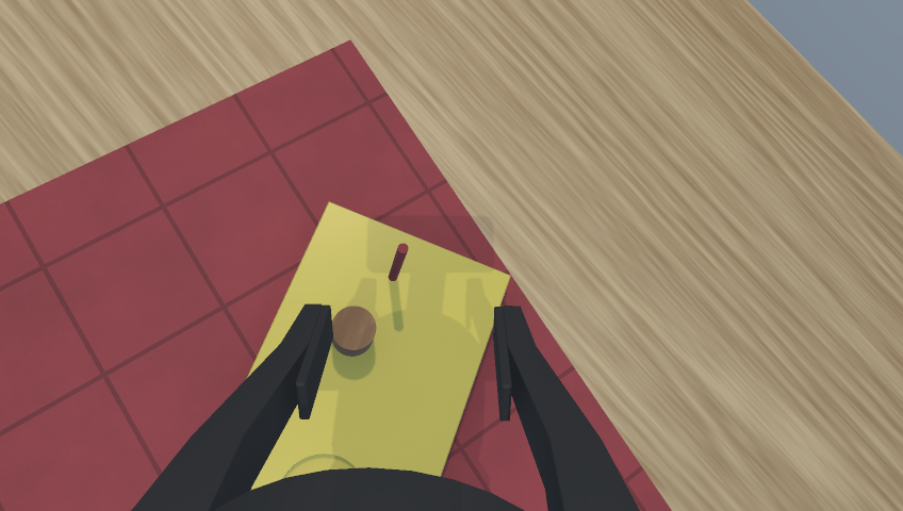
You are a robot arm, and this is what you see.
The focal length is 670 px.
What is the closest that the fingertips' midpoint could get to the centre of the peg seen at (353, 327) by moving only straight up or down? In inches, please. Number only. 0.9
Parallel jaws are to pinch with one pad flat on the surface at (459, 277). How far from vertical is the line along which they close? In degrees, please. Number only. 0
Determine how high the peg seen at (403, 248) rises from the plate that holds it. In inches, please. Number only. 1.8
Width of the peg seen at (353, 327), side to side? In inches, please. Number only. 0.7
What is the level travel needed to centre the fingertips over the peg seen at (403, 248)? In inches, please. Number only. 1.9
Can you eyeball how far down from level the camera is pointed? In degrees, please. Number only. 71
